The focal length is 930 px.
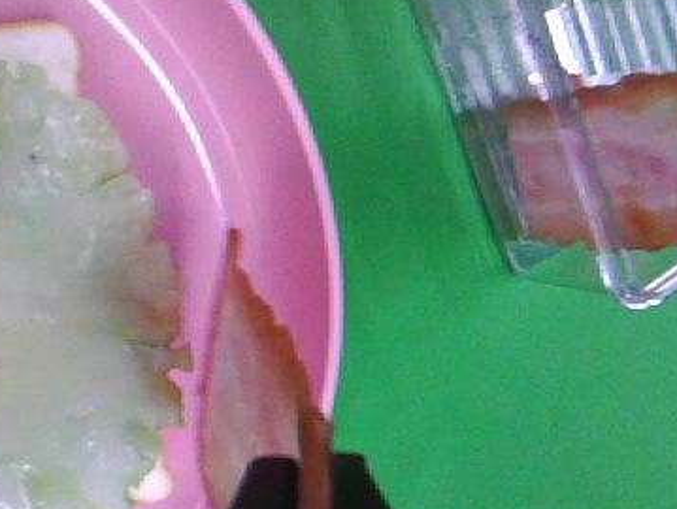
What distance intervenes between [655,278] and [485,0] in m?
0.09

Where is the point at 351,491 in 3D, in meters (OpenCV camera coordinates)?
(0.001, 0.027, 0.105)

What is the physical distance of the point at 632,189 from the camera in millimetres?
236

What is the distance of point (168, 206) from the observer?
0.22 m

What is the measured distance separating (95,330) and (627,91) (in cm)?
13.5

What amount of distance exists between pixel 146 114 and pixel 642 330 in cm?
19.6

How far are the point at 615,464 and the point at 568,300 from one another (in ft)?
0.20

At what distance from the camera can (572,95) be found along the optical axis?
0.793ft

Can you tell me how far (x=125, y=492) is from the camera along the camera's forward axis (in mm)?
196

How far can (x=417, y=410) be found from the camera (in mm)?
275

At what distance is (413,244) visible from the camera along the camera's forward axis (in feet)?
0.90

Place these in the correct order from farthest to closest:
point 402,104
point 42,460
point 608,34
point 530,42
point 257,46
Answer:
point 608,34 > point 402,104 > point 530,42 > point 257,46 > point 42,460

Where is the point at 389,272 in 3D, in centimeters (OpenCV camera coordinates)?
(1.5, 0.5, 27.0)

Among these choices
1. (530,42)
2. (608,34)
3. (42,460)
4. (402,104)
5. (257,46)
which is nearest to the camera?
(42,460)

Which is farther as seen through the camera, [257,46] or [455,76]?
[455,76]

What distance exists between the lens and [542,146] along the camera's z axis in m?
0.26

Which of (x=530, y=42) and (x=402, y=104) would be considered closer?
(x=530, y=42)

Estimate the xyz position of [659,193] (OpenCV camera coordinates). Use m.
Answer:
(0.077, -0.015, 0.228)

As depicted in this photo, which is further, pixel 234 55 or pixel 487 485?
pixel 487 485

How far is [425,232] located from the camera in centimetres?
27.7

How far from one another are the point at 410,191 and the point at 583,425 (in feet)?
0.34

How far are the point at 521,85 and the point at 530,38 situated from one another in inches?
0.57

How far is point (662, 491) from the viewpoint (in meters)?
0.34
